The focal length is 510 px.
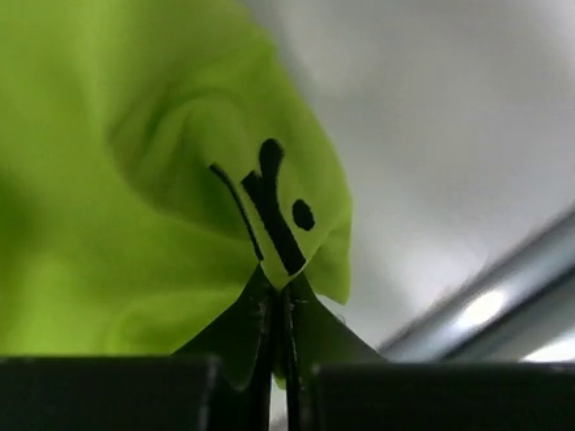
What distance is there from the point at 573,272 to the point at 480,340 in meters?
0.034

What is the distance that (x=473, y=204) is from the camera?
0.492 ft

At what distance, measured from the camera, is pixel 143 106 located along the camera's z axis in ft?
0.497

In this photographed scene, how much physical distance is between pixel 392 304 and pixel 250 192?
58 millimetres

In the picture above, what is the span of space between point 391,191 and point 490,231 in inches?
1.25

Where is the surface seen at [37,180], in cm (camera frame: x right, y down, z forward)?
(-7.9, -1.1, 16.0)

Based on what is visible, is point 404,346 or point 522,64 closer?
point 522,64

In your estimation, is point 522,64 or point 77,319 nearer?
point 522,64

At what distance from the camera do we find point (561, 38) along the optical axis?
135mm

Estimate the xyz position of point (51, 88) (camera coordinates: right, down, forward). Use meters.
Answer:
(-0.072, -0.039, 0.154)

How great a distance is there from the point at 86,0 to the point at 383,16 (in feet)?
0.275

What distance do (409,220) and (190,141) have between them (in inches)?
2.77

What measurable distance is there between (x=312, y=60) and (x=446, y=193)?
0.180ft

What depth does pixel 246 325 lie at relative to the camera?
9.5 cm

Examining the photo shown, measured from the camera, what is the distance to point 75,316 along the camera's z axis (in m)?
0.171

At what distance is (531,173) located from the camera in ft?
0.477

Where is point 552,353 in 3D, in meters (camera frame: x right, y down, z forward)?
(0.080, 0.041, 0.155)

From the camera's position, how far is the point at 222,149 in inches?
6.02

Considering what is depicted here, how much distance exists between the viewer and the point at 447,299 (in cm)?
15.9

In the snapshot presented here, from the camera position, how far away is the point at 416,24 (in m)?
0.139
